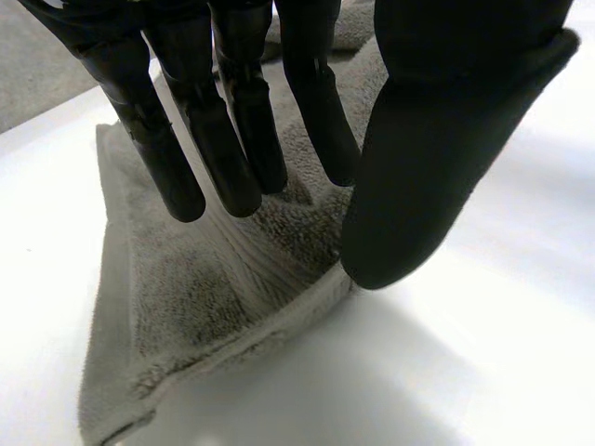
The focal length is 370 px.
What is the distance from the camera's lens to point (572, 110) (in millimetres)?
259

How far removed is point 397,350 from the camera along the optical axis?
16.9cm

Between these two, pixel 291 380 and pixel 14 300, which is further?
pixel 14 300

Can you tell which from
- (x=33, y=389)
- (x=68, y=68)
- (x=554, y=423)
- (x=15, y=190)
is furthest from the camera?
(x=68, y=68)

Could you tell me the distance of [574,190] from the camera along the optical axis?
211 mm

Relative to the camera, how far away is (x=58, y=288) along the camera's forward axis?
9.13 inches

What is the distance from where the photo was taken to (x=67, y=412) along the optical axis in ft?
0.582

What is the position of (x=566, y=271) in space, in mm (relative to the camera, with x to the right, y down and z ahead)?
(133, 23, 180)

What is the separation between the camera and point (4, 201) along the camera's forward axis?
0.345 metres

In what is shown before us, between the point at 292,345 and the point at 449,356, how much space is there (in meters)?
0.072

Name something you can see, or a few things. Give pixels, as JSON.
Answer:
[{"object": "cloth", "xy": [187, 297]}]

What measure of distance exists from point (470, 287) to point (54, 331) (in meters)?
0.230

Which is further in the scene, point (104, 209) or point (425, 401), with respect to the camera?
point (104, 209)

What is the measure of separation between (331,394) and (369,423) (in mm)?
20

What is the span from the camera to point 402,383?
15.9cm

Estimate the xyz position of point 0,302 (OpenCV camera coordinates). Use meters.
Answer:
(-0.193, 0.049, 0.234)

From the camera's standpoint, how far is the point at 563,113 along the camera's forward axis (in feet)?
0.844

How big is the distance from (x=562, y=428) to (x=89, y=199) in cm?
33.9
